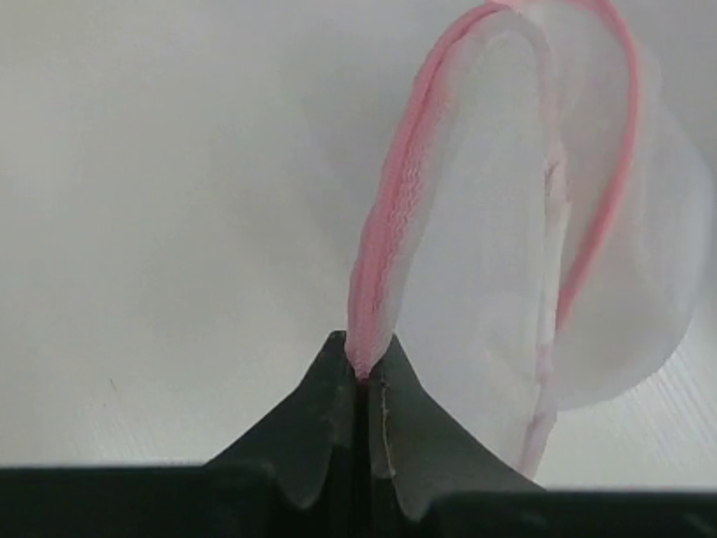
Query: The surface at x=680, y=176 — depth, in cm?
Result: ~39.2 centimeters
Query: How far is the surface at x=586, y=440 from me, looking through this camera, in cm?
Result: ~39.3 centimeters
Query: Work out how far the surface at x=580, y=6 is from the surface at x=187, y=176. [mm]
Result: ~250 millimeters
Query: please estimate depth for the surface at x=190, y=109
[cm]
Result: ~39.7 centimeters
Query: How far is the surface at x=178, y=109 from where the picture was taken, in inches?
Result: ~15.6 inches
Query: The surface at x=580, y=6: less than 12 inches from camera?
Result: No
